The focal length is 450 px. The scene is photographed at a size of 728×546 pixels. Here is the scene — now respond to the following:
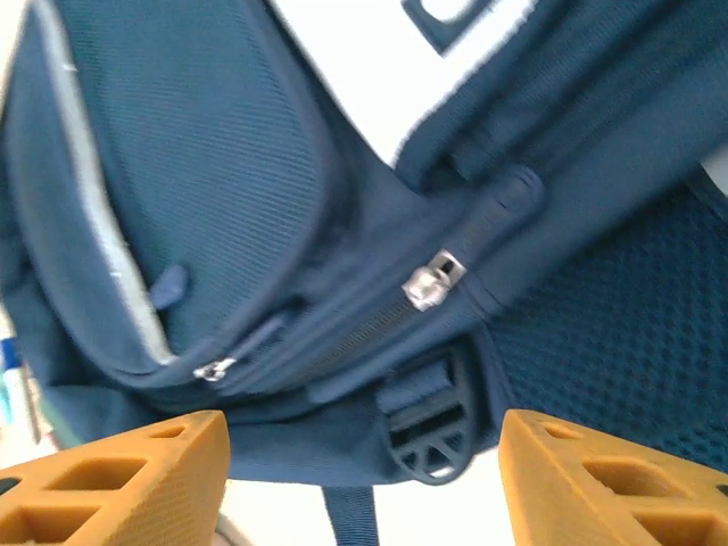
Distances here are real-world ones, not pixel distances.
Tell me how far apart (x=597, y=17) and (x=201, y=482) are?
12.9 cm

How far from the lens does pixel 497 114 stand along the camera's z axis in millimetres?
116

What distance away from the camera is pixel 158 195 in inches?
7.15

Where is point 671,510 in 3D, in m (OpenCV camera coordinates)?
(0.041, 0.032, 0.058)

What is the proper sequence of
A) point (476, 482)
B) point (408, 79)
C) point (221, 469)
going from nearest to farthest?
point (221, 469) < point (408, 79) < point (476, 482)

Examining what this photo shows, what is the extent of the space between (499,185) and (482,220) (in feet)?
0.034

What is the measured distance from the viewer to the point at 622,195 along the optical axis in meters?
0.113

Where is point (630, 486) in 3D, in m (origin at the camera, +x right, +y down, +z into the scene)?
(0.043, 0.035, 0.072)

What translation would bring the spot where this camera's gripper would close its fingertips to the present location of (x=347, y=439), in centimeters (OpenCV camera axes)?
(-0.8, 2.5, 6.6)

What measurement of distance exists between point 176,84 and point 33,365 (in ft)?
0.535

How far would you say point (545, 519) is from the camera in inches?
2.85

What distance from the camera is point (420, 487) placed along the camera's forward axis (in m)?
0.191

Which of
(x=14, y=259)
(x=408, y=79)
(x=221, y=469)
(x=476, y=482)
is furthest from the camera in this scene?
(x=14, y=259)

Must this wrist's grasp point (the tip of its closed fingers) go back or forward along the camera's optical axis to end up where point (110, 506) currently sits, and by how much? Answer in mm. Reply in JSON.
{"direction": "back", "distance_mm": 36}

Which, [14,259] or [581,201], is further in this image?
[14,259]

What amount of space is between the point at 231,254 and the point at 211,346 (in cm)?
3.6

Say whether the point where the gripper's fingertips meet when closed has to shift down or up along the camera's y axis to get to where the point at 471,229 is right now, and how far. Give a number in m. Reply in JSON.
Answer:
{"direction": "up", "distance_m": 0.048}

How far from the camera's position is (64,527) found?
0.060m

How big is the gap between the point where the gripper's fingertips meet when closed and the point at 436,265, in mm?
58

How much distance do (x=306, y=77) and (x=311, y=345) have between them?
89 millimetres

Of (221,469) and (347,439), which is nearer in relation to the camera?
(221,469)

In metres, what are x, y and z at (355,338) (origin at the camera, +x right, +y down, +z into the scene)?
(-0.004, 0.022, 0.150)

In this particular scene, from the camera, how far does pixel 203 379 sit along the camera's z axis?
0.578ft

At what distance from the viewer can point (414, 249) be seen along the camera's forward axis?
5.36 inches

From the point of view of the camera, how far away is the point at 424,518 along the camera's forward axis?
190 millimetres

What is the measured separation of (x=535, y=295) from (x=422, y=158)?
53 mm
